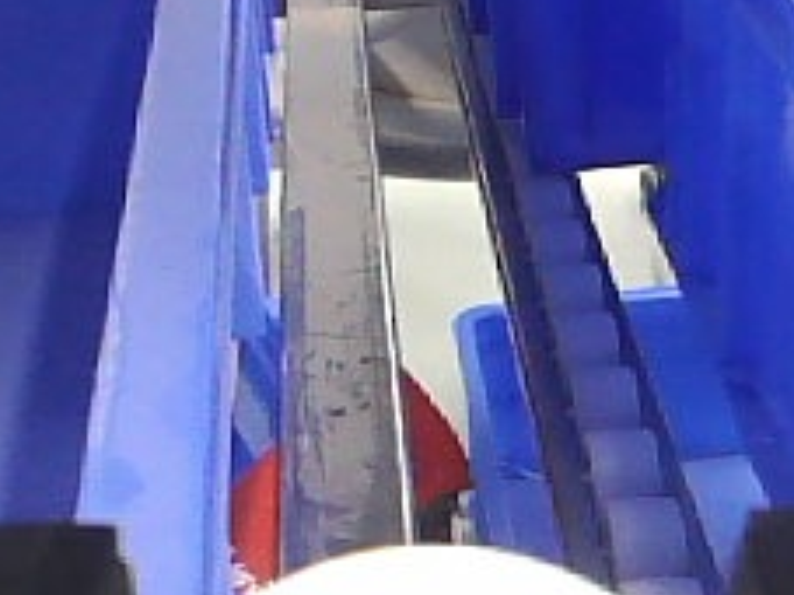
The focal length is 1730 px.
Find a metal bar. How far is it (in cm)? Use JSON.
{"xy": [344, 376], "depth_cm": 57.0}
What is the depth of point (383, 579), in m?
0.108
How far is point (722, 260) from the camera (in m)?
0.577
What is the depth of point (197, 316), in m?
0.289
